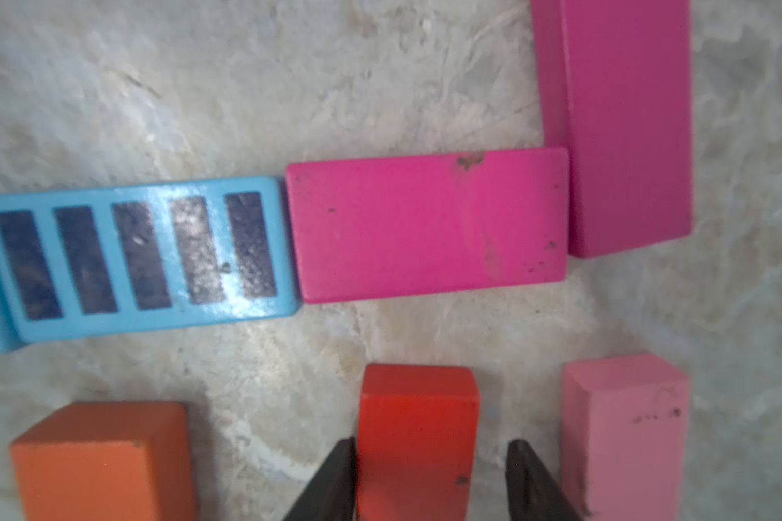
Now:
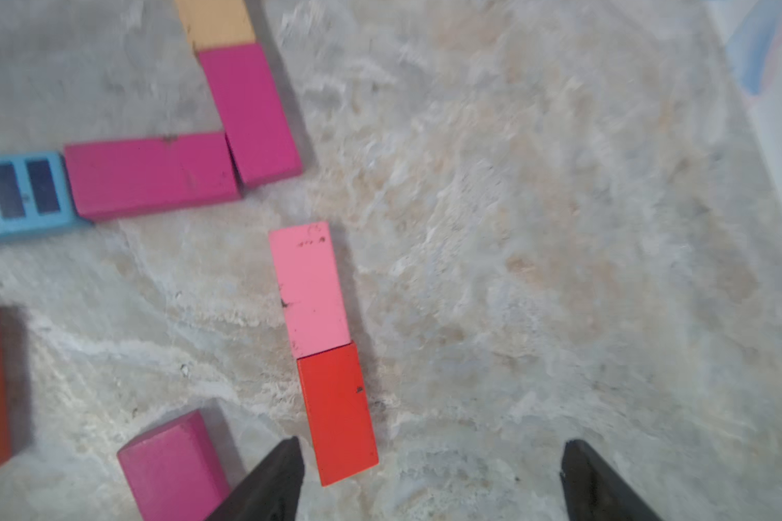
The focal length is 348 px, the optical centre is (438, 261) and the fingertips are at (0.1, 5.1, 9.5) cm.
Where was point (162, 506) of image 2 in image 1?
out of view
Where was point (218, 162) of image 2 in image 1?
[546, 220]
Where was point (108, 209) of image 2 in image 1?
[349, 294]
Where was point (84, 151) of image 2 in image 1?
[319, 179]
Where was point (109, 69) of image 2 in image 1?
out of view
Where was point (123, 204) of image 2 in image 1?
[374, 288]
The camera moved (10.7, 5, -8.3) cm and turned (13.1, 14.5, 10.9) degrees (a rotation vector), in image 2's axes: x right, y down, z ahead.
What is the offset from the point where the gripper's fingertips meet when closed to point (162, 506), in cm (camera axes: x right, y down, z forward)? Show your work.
Same point in image 1: out of view, so can't triangulate
Estimated depth ≈ 15.1 cm
Right of the camera ≈ -12.0 cm
Down from the camera ≈ 10.0 cm
Offset = (right, down, depth) - fingertips = (-12.0, 10.0, 15.1) - (0.1, 5.1, 9.5) = (-12.1, 4.9, 5.6) cm
Would the fingertips close on that exact spot? no
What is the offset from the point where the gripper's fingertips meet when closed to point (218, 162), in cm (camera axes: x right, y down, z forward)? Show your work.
Same point in image 1: (546, 220)
Lens distortion: small
Corrected for the turn = (546, 220) rotated by (-13.1, -14.5, -10.9) degrees = (453, 289)
Shift in x = 453 - 218 = 235 px
Pixels from centre = 453 - 438 = 15 px
Depth = (focal length × move right - pixels from centre × move ahead) / shift = (348 × 10.7 - 15 × (-8.3)) / 235 = (3723.6 - (-124.5)) / 235 = 3848.1 / 235 = 16.4 cm
Right of the camera ≈ -10.4 cm
Down from the camera ≈ -4.4 cm
Offset = (right, down, depth) - fingertips = (-10.4, -4.4, 16.4) - (0.1, 5.1, 9.5) = (-10.5, -9.5, 6.9) cm
Would the fingertips close on that exact spot? no
